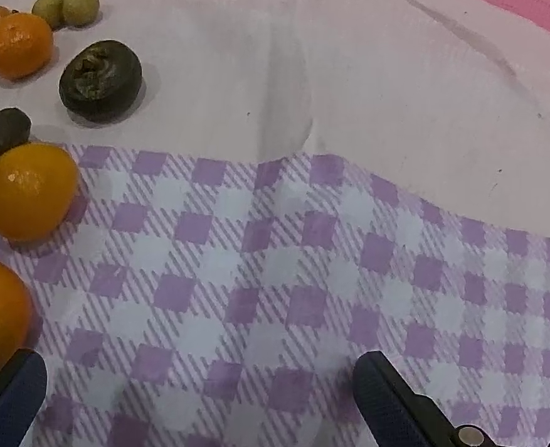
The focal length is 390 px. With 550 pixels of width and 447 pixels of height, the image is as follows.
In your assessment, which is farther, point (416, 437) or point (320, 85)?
point (320, 85)

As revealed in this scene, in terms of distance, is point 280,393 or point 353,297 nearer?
point 280,393

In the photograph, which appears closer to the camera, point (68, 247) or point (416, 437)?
point (416, 437)

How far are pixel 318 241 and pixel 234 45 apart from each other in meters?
0.13

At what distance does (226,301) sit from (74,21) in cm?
19.7

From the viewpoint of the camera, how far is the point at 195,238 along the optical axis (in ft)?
0.48

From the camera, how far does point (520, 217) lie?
173 millimetres

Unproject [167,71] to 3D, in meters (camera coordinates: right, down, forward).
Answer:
(-0.054, -0.081, 0.187)

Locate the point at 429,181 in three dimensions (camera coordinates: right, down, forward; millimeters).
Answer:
(74, -20, 173)

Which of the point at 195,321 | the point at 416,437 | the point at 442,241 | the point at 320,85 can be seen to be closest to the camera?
the point at 416,437

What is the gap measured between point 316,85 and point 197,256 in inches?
4.22

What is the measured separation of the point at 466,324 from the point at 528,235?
6.6 centimetres

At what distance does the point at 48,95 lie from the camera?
175 millimetres

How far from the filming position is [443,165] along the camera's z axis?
0.18 meters

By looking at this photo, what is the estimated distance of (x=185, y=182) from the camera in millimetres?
158

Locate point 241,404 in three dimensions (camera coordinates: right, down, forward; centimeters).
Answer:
(-1.0, 6.0, 11.9)

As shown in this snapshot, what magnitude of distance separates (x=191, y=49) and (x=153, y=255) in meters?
0.12

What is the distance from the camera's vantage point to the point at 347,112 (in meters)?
0.18

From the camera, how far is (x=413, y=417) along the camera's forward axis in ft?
0.26

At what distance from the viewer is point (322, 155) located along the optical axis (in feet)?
0.51

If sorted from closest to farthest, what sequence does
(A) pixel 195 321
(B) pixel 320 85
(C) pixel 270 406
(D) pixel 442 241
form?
1. (C) pixel 270 406
2. (A) pixel 195 321
3. (D) pixel 442 241
4. (B) pixel 320 85

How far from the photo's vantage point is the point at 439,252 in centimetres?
15.7

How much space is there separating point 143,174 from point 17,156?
55 millimetres
